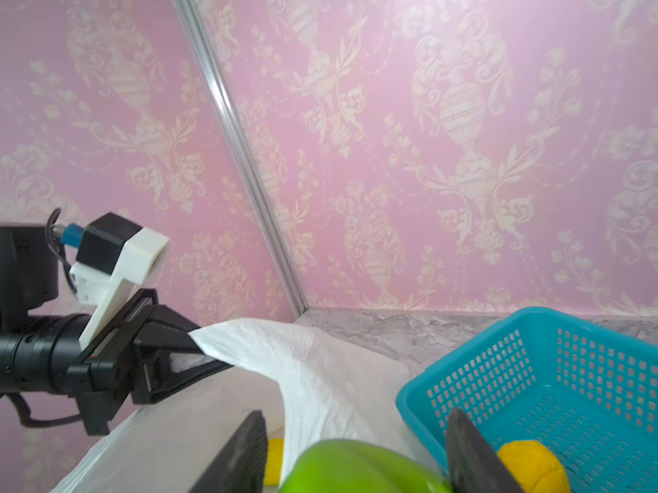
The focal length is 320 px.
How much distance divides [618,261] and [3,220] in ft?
3.42

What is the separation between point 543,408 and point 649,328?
0.768 ft

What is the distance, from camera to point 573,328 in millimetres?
394

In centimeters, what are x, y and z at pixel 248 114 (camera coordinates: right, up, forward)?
(-21.1, 33.3, 88.2)

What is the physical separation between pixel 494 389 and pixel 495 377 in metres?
0.02

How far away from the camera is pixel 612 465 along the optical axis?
325 mm

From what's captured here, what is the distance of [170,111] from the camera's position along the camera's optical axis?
0.81 m

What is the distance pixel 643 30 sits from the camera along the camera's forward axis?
15.43 inches

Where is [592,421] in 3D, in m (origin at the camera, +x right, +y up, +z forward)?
(0.332, -0.207, 0.372)

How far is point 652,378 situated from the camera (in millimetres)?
315

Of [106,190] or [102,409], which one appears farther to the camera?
[106,190]

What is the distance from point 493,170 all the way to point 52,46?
86.2 cm

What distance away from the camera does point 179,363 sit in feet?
0.95

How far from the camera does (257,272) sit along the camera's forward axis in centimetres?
95.2

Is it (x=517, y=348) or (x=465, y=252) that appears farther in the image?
(x=465, y=252)

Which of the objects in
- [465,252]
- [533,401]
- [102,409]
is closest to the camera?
[102,409]

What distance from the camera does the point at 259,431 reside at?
0.292 ft

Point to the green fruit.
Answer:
(366,490)
